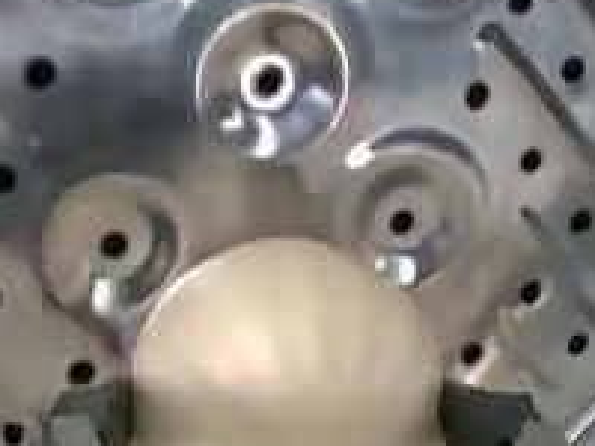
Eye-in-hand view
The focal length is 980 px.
Query: How far do you reckon the surface at x=287, y=402 is from the cream-white round bun located at x=278, y=373, in cm? Tell me briefly.
Result: Somewhere around 0.7 centimeters.
Query: Using depth, how far is the surface at x=117, y=25 from the surface at x=165, y=49, in cm? Tell me briefly.
Result: 1.2 centimeters or so.
Query: Give an estimate of the distance between the surface at x=171, y=132 and the surface at x=278, y=185. Measure in cm. Answer in a sentence.
Result: I get 2.9 centimeters.
Query: Camera distance of the cream-white round bun located at x=278, y=373, in cm? Answer in a sentence.
Result: Its depth is about 21.9 centimeters.
